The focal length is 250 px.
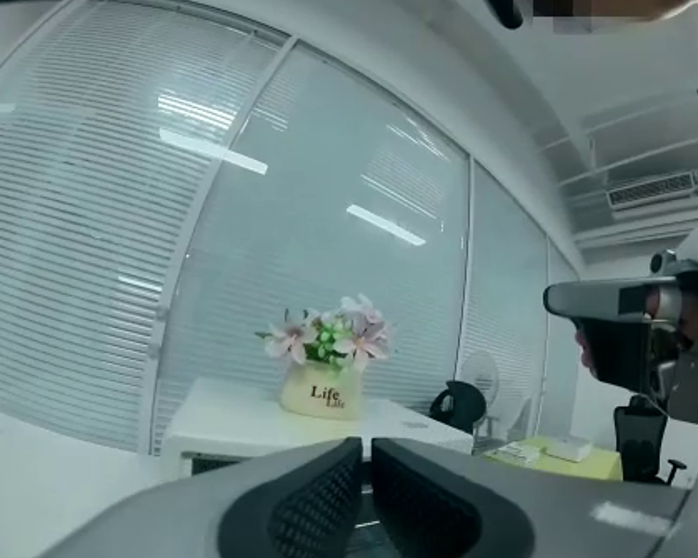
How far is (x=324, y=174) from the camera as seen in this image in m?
0.852

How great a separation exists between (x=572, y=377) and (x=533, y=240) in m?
1.495

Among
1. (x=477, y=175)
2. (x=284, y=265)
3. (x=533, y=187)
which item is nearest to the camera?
(x=284, y=265)

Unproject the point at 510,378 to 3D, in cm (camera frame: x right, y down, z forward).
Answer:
(94.7, 56.3, 122.6)

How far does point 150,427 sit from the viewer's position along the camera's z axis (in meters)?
0.478

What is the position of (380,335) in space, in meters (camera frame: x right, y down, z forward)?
(0.040, 0.071, 0.310)

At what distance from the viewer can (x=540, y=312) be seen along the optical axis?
1529 millimetres

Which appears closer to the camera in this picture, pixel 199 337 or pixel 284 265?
pixel 199 337

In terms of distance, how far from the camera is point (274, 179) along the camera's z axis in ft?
2.498

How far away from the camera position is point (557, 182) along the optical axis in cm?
220.9

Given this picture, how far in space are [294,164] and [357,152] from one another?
0.275 meters

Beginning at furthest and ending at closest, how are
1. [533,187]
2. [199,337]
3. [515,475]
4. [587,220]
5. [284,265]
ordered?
[587,220] → [533,187] → [284,265] → [199,337] → [515,475]

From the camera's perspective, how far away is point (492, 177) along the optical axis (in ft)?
4.705

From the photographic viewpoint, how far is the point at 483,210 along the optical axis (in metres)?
1.304

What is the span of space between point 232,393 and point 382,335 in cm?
24.9

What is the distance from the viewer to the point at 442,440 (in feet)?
0.962

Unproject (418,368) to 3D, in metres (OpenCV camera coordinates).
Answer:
(0.272, 0.346, 0.906)

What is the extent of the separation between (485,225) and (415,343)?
828 millimetres

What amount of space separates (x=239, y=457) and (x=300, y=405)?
0.129 m

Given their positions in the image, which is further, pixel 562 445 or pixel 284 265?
pixel 562 445

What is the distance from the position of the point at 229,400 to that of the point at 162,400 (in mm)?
390

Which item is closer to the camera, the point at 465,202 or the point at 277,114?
the point at 277,114

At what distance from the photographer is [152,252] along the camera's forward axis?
0.569 metres
